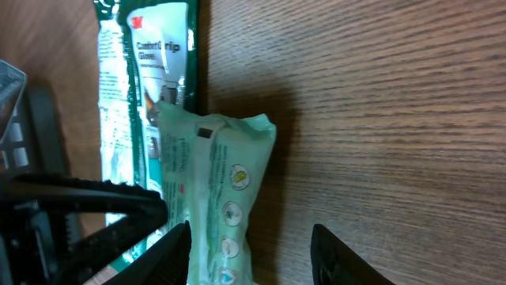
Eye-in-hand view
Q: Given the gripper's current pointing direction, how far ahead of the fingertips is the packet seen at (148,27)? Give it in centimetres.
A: 11.5 centimetres
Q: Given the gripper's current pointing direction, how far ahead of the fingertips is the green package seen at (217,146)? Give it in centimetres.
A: 4.7 centimetres
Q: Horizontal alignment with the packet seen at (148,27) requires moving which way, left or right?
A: Left
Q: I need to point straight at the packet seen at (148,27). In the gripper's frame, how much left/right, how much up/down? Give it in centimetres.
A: Left 6.9 centimetres, then up 7.0 centimetres
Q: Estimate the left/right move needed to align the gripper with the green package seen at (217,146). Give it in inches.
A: Left 0.7 inches
